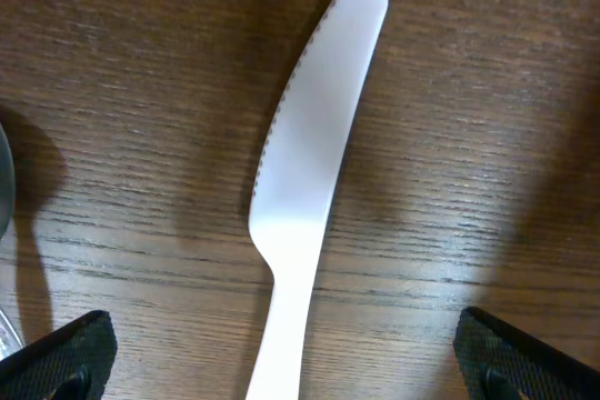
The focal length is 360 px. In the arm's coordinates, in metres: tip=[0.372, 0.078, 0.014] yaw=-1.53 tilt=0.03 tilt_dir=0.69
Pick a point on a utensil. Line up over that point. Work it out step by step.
Utensil: at (307, 137)
Spot straight below the gripper: (286, 276)
Offset right in the image ≈ 0.005 m
Offset up in the image ≈ 0.047 m
Image right, in the arm's axes = (cos(yaw), sin(yaw)) = (cos(-1.53), sin(-1.53)) = (0.041, -0.999)
Image up, in the arm's axes = (-sin(yaw), cos(yaw)) = (0.999, 0.041)
Move = offset right · image right + offset up · image up = 0.005 · (0.041, -0.999) + 0.047 · (0.999, 0.041) = (0.047, -0.003) m
New position = tip + move = (0.372, 0.078) + (0.047, -0.003) = (0.419, 0.075) m
Distance to move = √(0.047² + (-0.003)²) = 0.047 m
Lined up before the move (within 0.02 m)? 0.047 ≥ 0.02, so no
